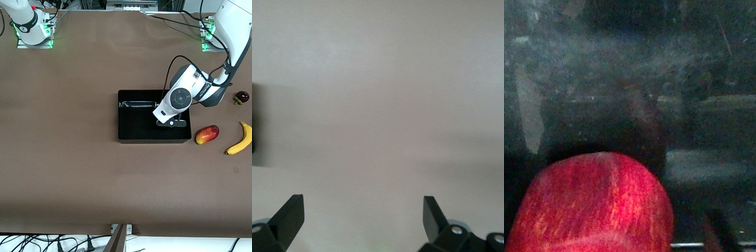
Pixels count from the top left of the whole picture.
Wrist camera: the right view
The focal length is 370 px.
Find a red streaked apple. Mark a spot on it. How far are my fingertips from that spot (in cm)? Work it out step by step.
Where the fingertips would meet: pixel (604, 220), depth ~ 16.4 cm
Red streaked apple: pixel (587, 219), depth ~ 12.5 cm
Ahead = object depth - fingertip depth = 12.5 - 16.4 = -3.9 cm
Right of the fingertips ~ -0.3 cm
Down from the fingertips ~ -1.5 cm
Straight-line distance = sqrt(ahead**2 + right**2 + down**2) = sqrt((-3.9)**2 + (-0.3)**2 + (-1.5)**2) = 4.2 cm
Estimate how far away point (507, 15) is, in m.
0.150
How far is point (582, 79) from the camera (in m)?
0.162
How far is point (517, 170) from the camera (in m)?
0.182
